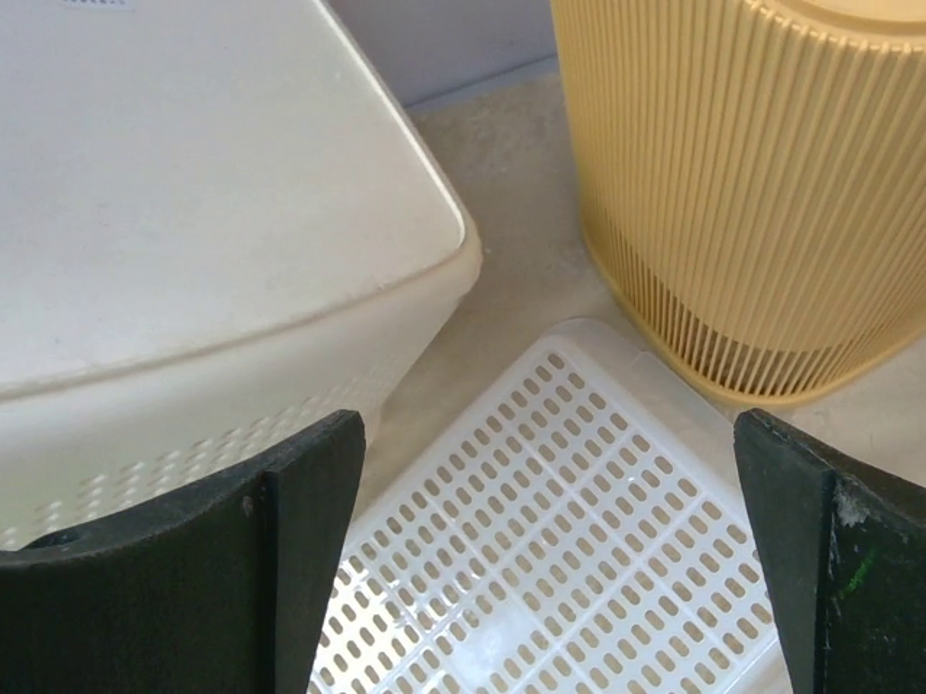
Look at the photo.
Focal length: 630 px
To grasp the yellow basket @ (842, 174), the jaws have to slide right.
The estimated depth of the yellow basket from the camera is 19.9 cm.
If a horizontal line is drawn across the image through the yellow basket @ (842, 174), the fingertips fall below it.
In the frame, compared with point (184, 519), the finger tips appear higher.
